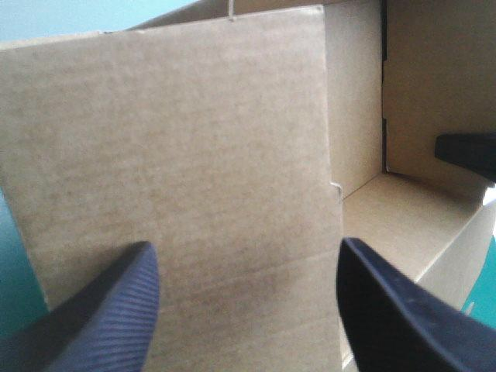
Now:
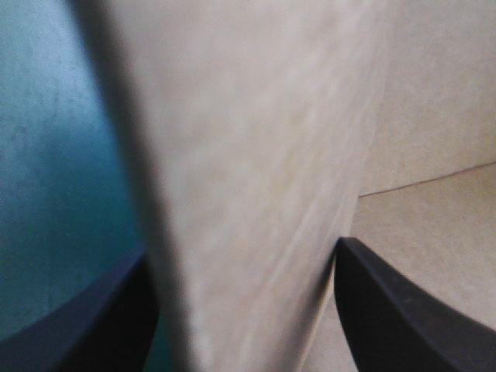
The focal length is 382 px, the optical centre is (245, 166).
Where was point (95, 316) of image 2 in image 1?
on the gripper
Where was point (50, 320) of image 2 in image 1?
on the gripper
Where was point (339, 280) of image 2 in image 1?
on the gripper
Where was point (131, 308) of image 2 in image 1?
on the gripper
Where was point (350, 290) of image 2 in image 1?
on the gripper
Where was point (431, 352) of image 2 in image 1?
on the gripper
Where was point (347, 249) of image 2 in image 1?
on the gripper
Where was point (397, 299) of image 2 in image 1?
on the gripper
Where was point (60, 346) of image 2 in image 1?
on the gripper
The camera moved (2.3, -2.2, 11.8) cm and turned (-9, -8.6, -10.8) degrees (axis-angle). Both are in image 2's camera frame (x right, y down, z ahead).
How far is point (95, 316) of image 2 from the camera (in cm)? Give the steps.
In image 1: it moves with the camera, so can't triangulate
Depth ≈ 7.6 cm
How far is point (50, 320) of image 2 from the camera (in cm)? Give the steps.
In image 1: it moves with the camera, so can't triangulate
Depth ≈ 7.5 cm
